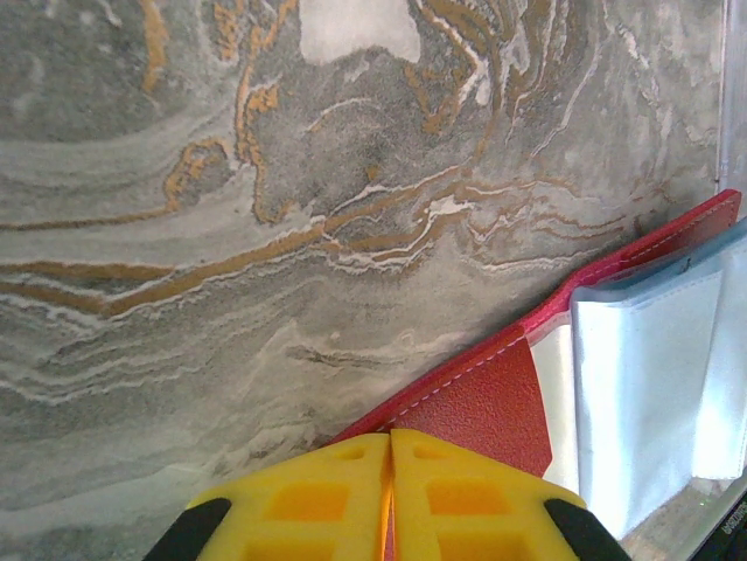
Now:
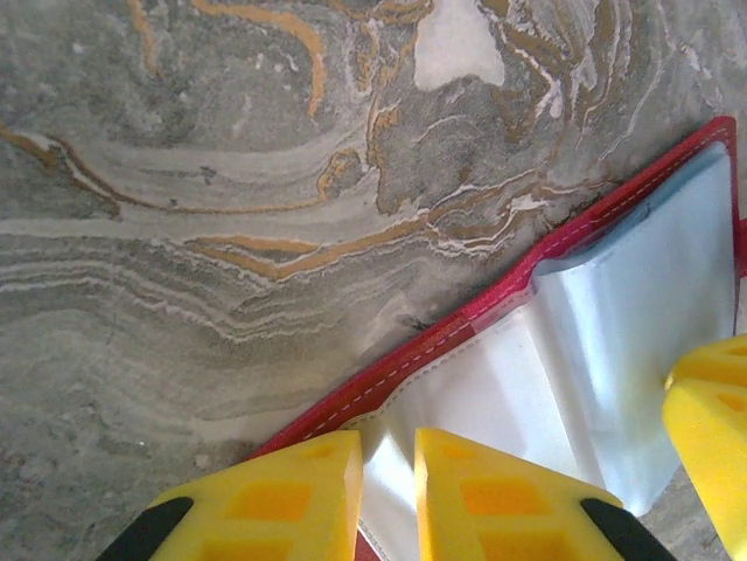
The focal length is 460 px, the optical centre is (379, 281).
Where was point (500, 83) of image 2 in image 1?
[414, 59]
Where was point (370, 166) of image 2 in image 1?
[242, 162]
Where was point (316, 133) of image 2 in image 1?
[158, 117]
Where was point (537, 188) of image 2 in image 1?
[461, 189]
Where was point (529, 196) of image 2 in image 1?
[451, 199]
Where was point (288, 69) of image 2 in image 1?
[104, 21]
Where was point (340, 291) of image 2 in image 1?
[207, 325]
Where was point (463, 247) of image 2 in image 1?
[372, 261]
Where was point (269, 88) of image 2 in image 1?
[73, 47]
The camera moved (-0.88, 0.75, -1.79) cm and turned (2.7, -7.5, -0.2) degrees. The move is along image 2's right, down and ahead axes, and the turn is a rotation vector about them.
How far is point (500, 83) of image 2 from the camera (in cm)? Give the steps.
In image 1: (414, 59)
Lens distortion: small
Without the rotation = (414, 59) rotated by (-2.7, 7.5, 0.2) degrees = (475, 82)
Disparity in x = 475 - 500 = -25 px
Pixels from centre = 475 - 379 = 96 px
Depth = (focal length · move right - pixels from centre · move ahead) / disparity = (460 · (-0.88) - 96 · (-1.79)) / (-25) = (-404.8 - (-171.84)) / (-25) = -232.96 / (-25) = 9.3 cm
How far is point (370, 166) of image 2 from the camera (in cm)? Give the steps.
In image 1: (242, 162)
Lens distortion: small
Without the rotation = (242, 162) rotated by (-2.7, 7.5, 0.2) degrees = (307, 188)
Disparity in x = 307 - 370 = -63 px
Pixels from centre = 307 - 379 = -72 px
Depth = (focal length · move right - pixels from centre · move ahead) / disparity = (460 · (-0.88) - (-72) · (-1.79)) / (-63) = (-404.8 - 128.88) / (-63) = -533.68 / (-63) = 8.5 cm
